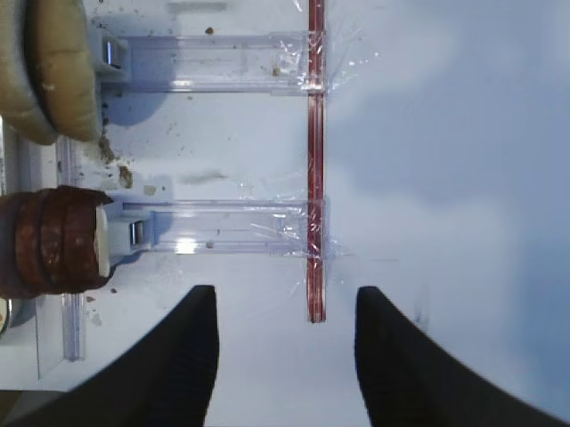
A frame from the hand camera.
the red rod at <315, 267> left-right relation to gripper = Right
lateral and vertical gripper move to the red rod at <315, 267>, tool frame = Right: 2.0 centimetres / down: 7.6 centimetres
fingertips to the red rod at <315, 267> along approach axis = 15.7 centimetres
